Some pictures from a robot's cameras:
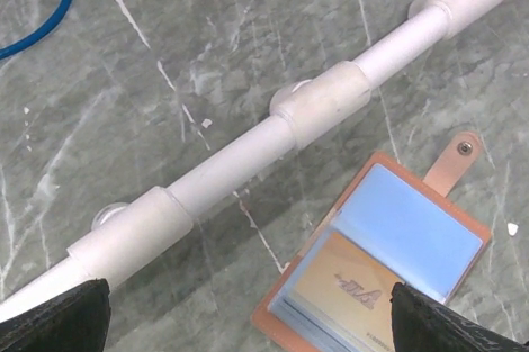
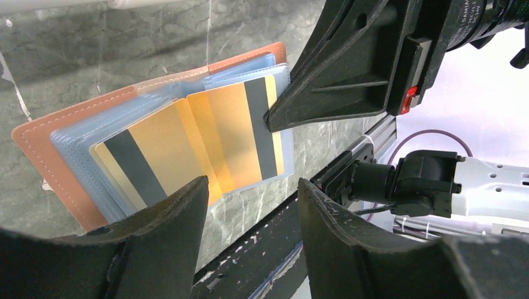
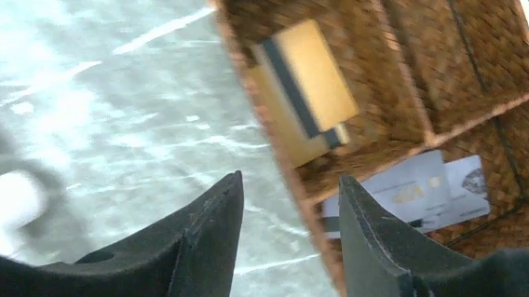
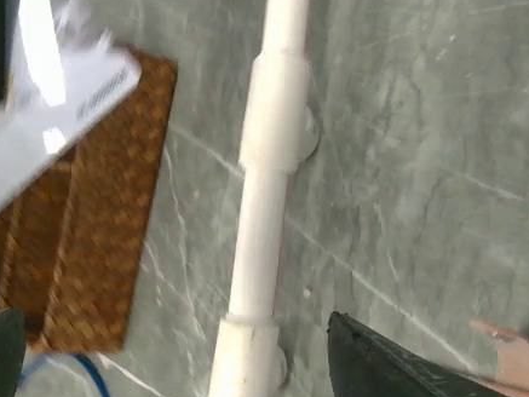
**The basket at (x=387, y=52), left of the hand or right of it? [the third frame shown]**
right

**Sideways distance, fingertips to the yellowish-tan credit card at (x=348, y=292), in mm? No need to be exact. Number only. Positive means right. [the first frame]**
57

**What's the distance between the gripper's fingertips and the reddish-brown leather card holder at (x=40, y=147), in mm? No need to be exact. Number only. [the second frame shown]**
102

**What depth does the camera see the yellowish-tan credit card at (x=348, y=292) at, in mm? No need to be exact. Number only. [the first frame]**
319

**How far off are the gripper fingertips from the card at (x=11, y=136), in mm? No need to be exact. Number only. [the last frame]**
102

